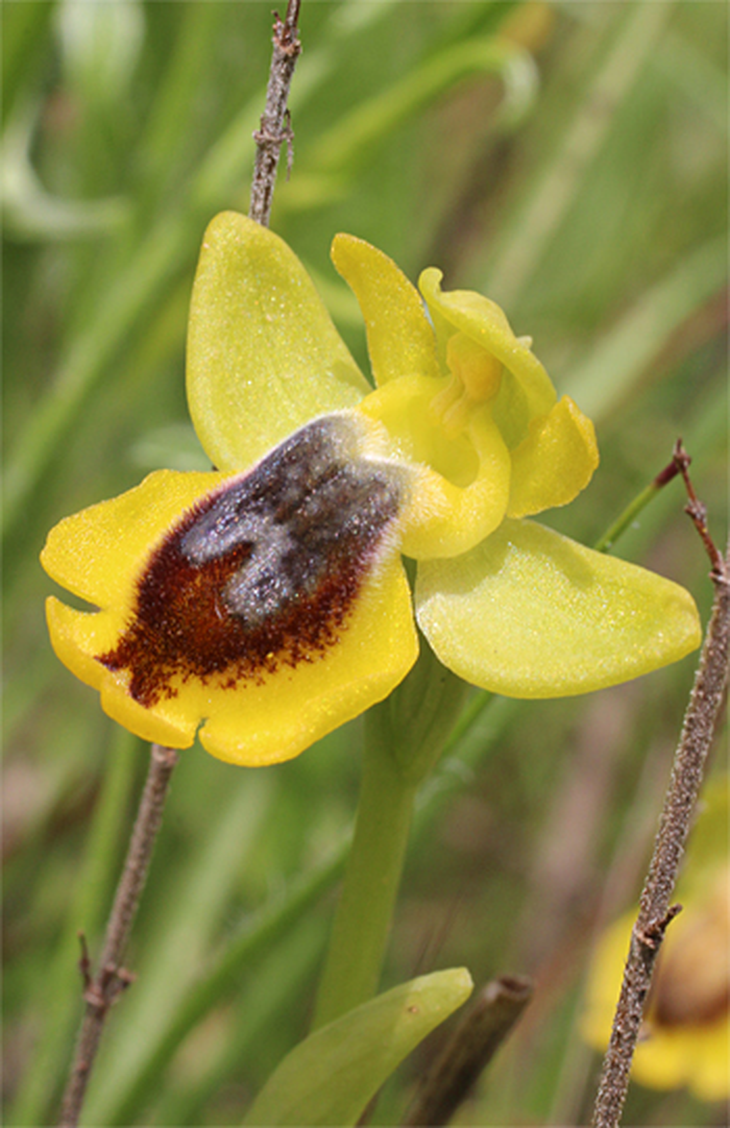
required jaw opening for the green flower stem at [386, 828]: 0.2cm.
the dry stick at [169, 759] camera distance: 7.7cm.
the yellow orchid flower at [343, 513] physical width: 2.2cm.
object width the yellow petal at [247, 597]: 1.5cm.
